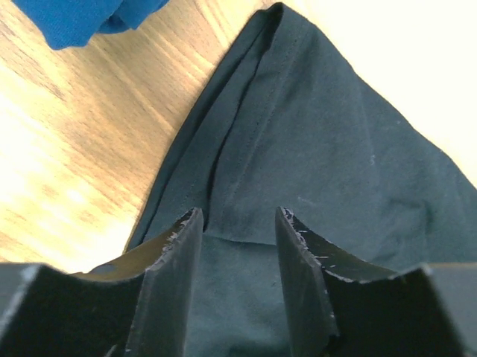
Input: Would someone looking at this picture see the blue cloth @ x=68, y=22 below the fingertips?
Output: no
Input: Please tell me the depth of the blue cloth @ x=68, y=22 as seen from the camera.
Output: 0.105 m
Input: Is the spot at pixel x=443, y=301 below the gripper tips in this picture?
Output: yes
